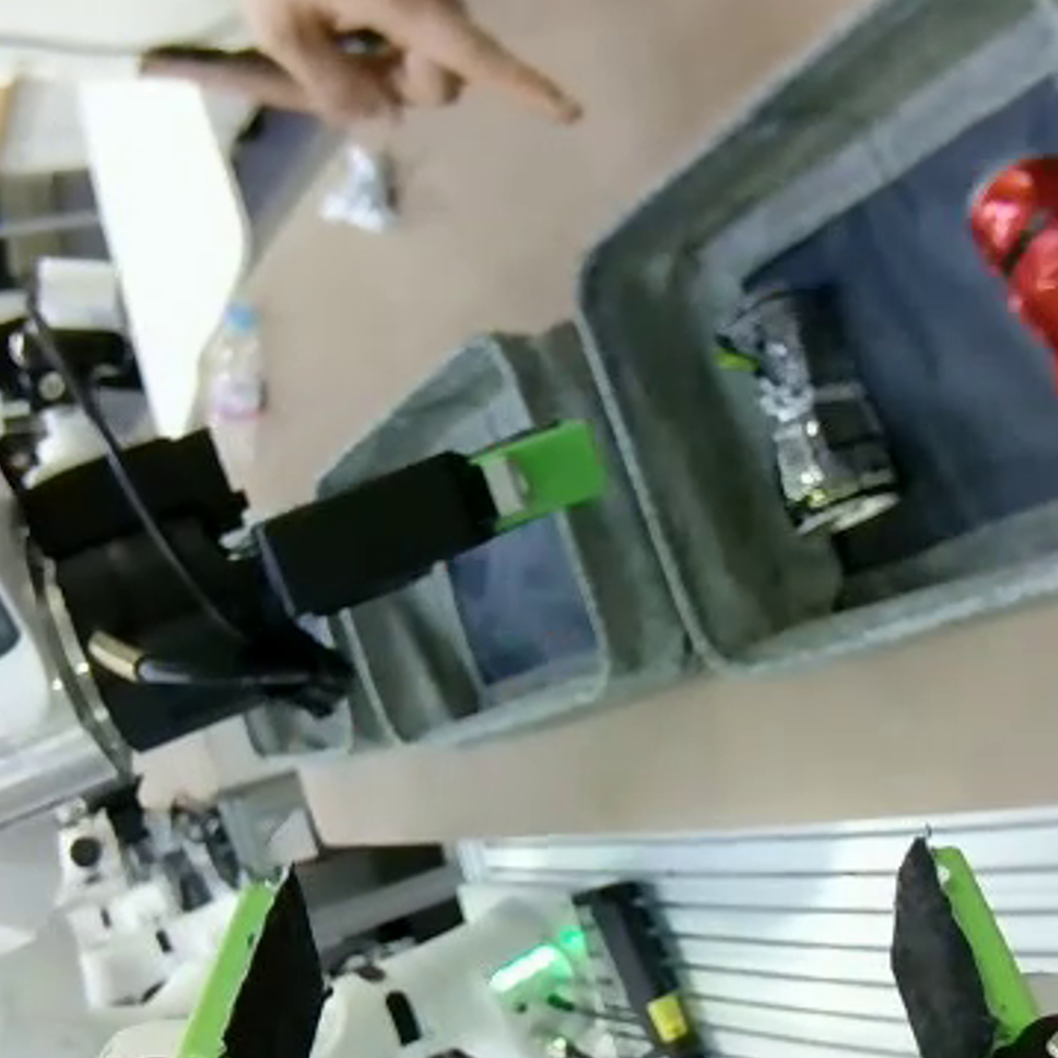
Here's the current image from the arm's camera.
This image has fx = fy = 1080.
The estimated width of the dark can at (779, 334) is 46mm.
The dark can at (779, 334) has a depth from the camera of 474mm.
